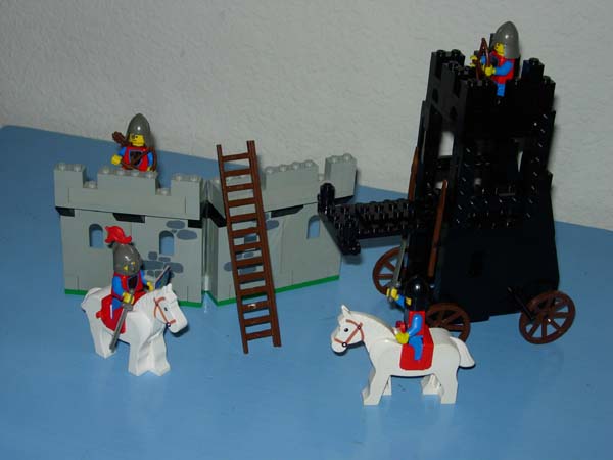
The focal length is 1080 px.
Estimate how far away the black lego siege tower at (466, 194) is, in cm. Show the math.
Edges: (460, 52), (460, 339)
True size ≈ 15.4 cm
Size in the image = 339 − 52 = 287 px
Depth = focal length × true size ÷ size in the image = 1080 × 15.4 ÷ 287 = 58.0 cm
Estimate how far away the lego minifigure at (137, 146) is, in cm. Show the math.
Edges: (140, 113), (140, 171)
True size ≈ 3.2 cm
Size in the image = 171 − 113 = 58 px
Depth = focal length × true size ÷ size in the image = 1080 × 3.2 ÷ 58 = 59.6 cm
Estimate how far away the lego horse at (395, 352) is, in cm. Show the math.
Edges: (332, 332), (474, 366)
True size ≈ 7.4 cm
Size in the image = √((474 − 332)² + (366 − 332)²) = 146 px
Depth = focal length × true size ÷ size in the image = 1080 × 7.4 ÷ 146 = 54.7 cm
